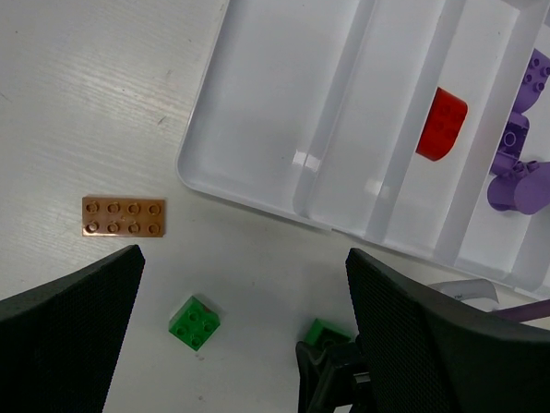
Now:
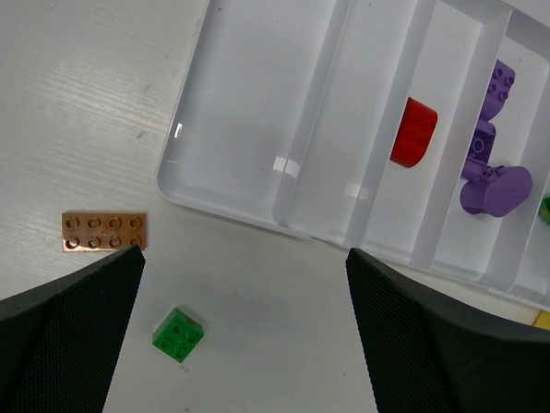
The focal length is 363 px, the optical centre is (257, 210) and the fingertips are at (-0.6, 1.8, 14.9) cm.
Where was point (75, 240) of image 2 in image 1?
[94, 225]
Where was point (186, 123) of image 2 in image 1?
[208, 110]
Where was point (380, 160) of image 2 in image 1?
[404, 156]
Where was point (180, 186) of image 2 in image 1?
[200, 173]
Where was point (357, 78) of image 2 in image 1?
[384, 68]
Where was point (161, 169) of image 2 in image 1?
[181, 156]
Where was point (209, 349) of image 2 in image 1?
[224, 339]
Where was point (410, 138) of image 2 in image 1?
[438, 129]
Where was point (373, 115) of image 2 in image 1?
[397, 110]
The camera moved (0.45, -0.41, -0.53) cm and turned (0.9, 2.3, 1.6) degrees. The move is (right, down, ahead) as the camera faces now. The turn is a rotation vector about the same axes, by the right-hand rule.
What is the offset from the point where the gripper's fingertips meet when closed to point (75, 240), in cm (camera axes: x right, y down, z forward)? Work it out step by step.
In image 1: (94, 225)
Lens distortion: small
With the camera's turn undone = (94, 225) rotated by (-0.9, -2.3, -1.6) degrees = (77, 236)
Disparity in y = 236 - 240 = -4 px, too small to triangulate
Depth by eye: about 28.7 cm
Right of the camera = (x - centre x) * depth / focal length = (75 - 257) * 28.7 / 363 = -14.4 cm
Down from the camera = (y - centre y) * depth / focal length = (240 - 210) * 28.7 / 363 = 2.4 cm
Offset = (right, down, depth) - fingertips = (-14.4, 2.4, 28.7) - (-0.6, 1.8, 14.9) = (-13.8, 0.6, 13.8) cm
Between the fingers? no
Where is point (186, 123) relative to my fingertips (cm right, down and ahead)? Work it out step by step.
In image 1: (208, 110)
Lens distortion: small
With the camera's turn undone = (208, 110) rotated by (-0.9, -2.3, -1.6) degrees = (191, 117)
Disparity in y = 117 - 123 = -6 px, too small to triangulate
Depth by eye: about 30.6 cm
Right of the camera = (x - centre x) * depth / focal length = (186 - 257) * 30.6 / 363 = -6.0 cm
Down from the camera = (y - centre y) * depth / focal length = (123 - 210) * 30.6 / 363 = -7.3 cm
Offset = (right, down, depth) - fingertips = (-6.0, -7.3, 30.6) - (-0.6, 1.8, 14.9) = (-5.4, -9.1, 15.7) cm
Between the fingers? no
